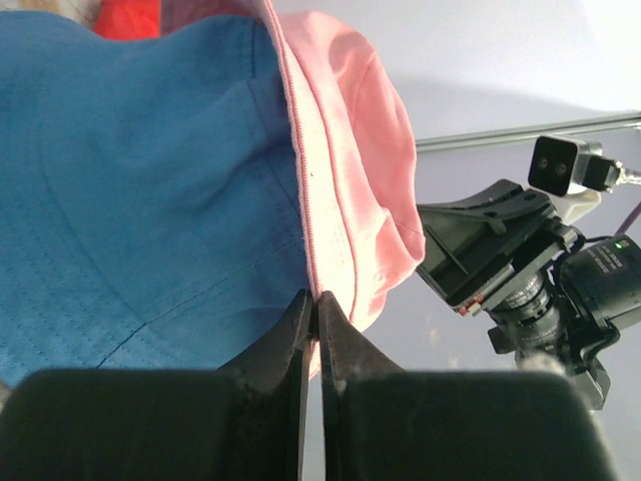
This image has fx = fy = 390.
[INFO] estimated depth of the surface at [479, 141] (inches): 41
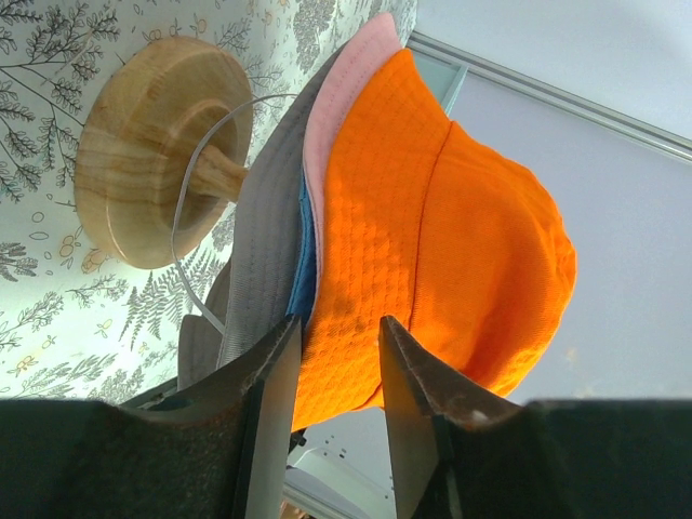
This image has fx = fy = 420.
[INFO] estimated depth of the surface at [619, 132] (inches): 34
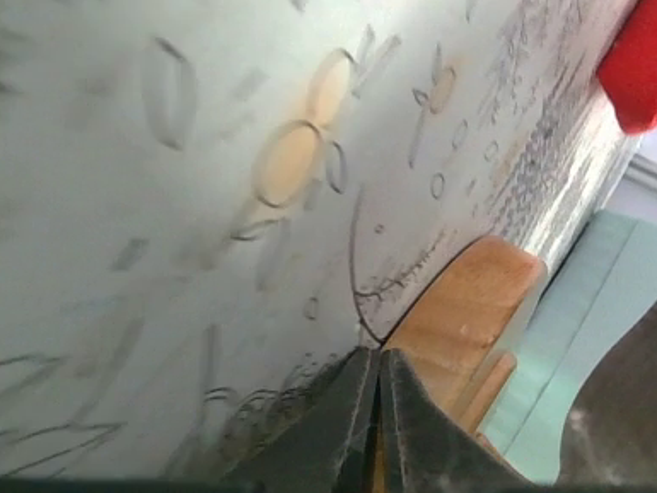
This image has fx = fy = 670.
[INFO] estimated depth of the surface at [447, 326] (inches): 6
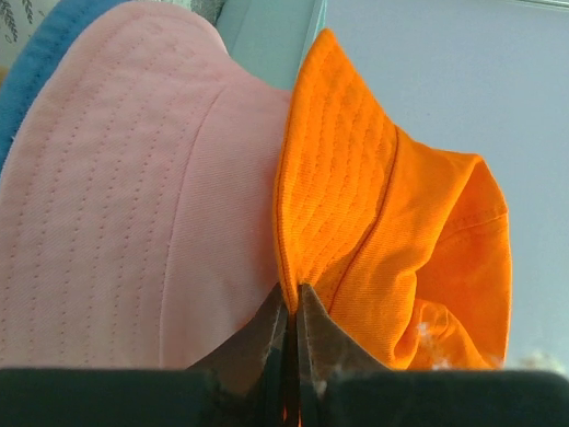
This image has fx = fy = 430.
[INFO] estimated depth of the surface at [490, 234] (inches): 9
